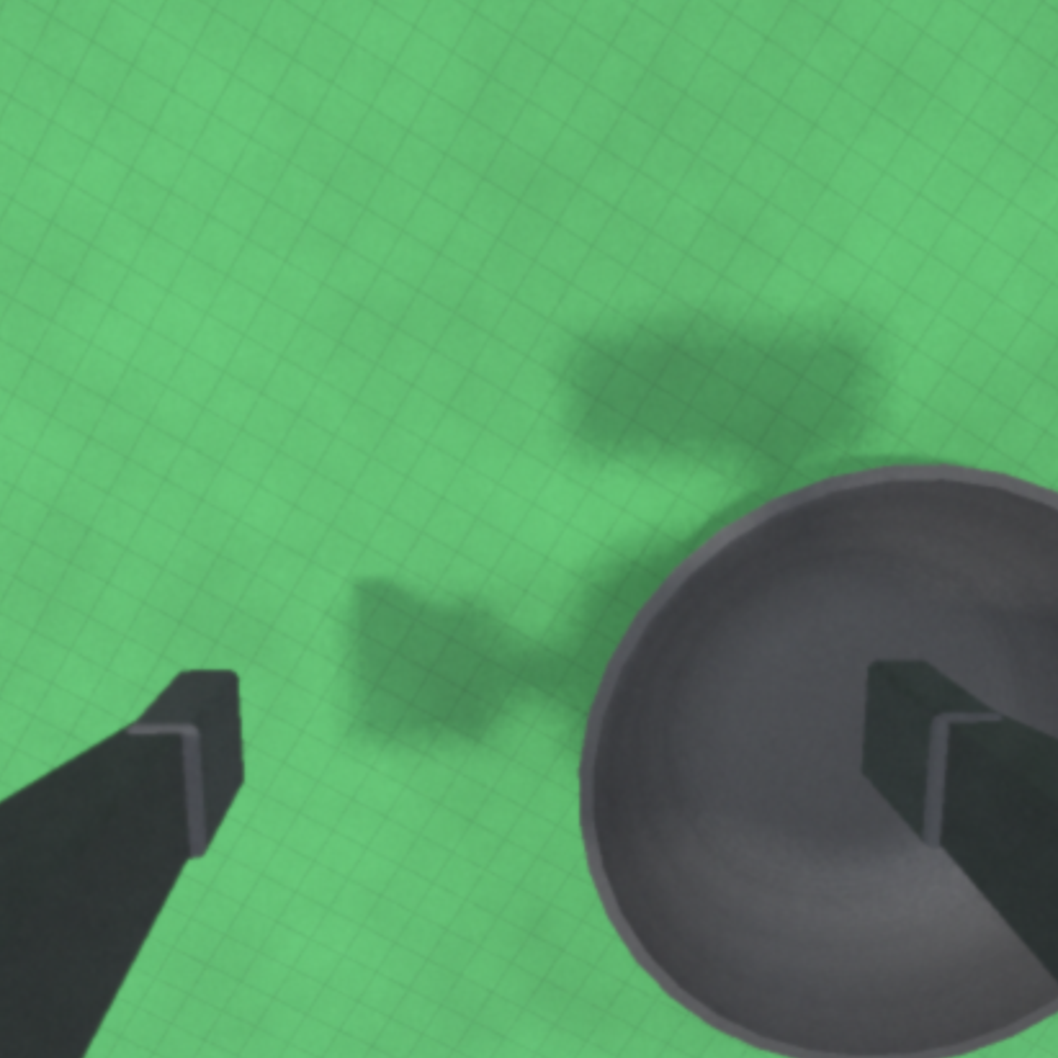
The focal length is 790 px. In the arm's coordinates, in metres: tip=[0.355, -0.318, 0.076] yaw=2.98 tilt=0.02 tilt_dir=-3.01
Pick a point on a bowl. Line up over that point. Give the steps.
Bowl: at (768, 752)
Going straight down, the gripper lands at: (520, 585)
Offset right in the image ≈ 0.057 m
Offset up in the image ≈ -0.041 m
Image right, in the arm's axes = (cos(yaw), sin(yaw)) = (cos(2.98), sin(2.98)) = (-0.987, 0.161)
Image up, in the arm's axes = (-sin(yaw), cos(yaw)) = (-0.161, -0.987)
Move = offset right · image right + offset up · image up = 0.057 · (-0.987, 0.161) + (-0.041) · (-0.161, -0.987) = (-0.050, 0.050) m
Goal = tip + move = (0.355, -0.318) + (-0.050, 0.050) = (0.305, -0.268) m
Length of the move = √((-0.050)² + 0.050²) = 0.071 m
Already lined up (within 0.02 m)? 0.071 ≥ 0.02, so no
